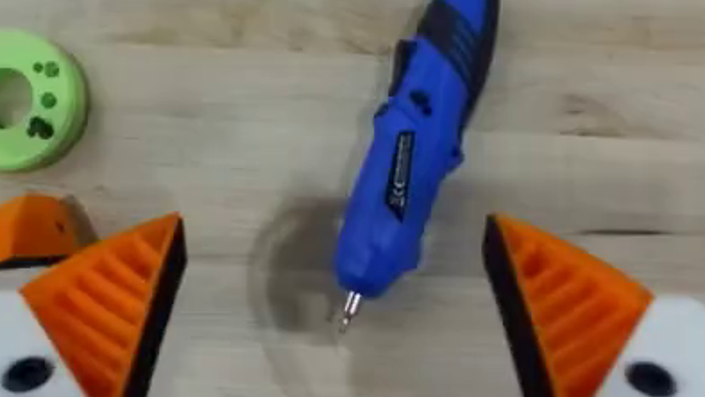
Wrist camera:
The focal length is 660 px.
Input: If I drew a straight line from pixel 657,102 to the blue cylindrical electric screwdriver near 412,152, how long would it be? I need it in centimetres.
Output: 16.6
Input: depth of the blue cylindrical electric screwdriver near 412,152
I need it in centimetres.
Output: 37.0
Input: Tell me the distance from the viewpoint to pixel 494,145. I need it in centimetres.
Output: 41.3
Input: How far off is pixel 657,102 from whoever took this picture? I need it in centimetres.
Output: 41.5
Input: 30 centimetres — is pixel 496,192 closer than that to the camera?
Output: nope
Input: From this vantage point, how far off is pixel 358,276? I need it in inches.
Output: 14.5
